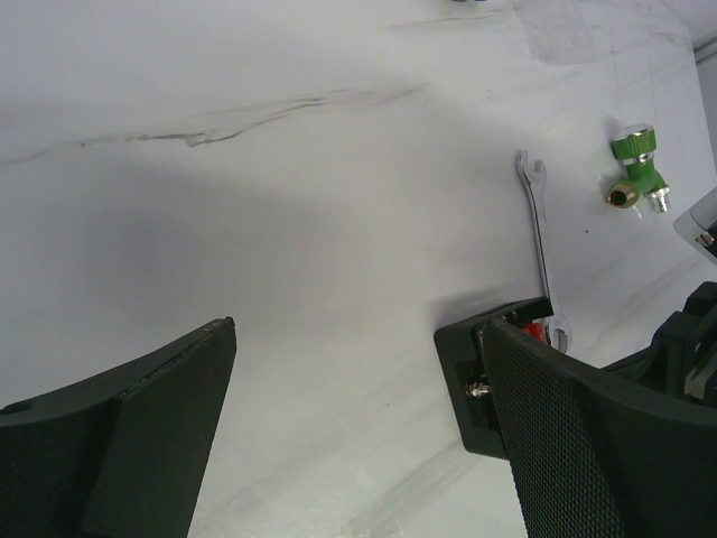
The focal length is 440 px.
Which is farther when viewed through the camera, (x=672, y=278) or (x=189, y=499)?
(x=672, y=278)

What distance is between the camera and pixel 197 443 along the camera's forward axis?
0.119 m

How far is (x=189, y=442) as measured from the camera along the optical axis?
113mm

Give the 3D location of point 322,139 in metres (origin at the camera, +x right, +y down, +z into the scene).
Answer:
(-0.023, -0.082, 0.274)

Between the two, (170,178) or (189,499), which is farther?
(170,178)

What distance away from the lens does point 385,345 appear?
0.269 metres

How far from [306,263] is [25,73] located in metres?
0.157

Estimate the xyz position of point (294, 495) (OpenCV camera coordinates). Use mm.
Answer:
(-33, 114, 221)

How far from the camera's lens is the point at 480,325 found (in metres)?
0.271

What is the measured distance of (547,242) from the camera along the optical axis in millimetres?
375

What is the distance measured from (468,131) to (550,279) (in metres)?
0.140

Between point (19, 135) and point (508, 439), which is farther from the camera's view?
point (19, 135)

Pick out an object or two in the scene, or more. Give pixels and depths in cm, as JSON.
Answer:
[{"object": "box", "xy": [476, 376], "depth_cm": 27.6}, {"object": "green connector", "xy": [635, 168], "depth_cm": 46.1}, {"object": "wrench", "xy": [538, 241], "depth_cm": 36.8}]

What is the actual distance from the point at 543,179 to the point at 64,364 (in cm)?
37.4

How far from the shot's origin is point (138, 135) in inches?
8.51

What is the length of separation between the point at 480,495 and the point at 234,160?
0.846 ft

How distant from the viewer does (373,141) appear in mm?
296

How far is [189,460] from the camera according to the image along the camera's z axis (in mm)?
113
